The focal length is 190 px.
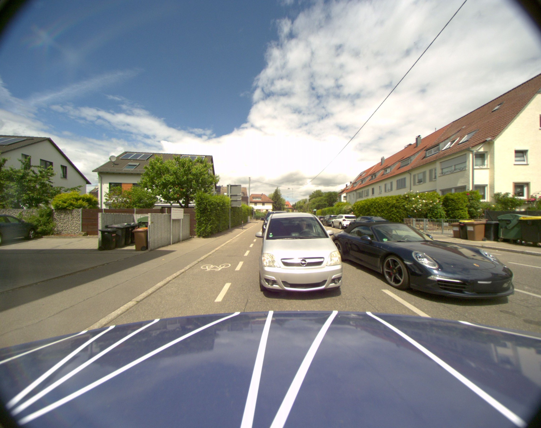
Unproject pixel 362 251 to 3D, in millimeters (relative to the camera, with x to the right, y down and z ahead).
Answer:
(2334, 903, 4864)

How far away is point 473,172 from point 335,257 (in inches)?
851

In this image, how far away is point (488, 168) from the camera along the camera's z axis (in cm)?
1677

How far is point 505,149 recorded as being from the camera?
53.2 feet

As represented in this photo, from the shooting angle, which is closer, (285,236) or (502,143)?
(285,236)

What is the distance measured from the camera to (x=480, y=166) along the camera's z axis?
16.9 meters

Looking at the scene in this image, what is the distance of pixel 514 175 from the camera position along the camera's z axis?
1619 cm

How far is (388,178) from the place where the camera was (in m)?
32.6

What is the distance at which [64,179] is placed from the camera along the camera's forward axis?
24809mm

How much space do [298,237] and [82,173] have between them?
3612 centimetres

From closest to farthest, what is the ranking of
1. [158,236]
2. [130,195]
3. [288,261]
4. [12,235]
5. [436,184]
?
1. [288,261]
2. [158,236]
3. [12,235]
4. [130,195]
5. [436,184]

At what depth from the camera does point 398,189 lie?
97.4 feet

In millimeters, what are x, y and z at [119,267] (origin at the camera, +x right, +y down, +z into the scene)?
(-4962, 1672, 6215)

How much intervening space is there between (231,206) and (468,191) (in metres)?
22.0

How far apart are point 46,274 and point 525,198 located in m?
30.3

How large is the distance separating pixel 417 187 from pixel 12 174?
41077mm

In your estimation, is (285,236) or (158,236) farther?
(158,236)

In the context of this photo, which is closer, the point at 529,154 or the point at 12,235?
the point at 12,235

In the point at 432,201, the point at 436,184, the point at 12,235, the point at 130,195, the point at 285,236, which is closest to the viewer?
the point at 285,236

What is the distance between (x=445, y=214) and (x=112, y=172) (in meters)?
35.1

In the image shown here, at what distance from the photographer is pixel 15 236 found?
10.4 m

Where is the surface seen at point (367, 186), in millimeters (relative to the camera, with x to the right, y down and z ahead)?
(20461, -6270, 40330)

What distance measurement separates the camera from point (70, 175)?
83.9 feet
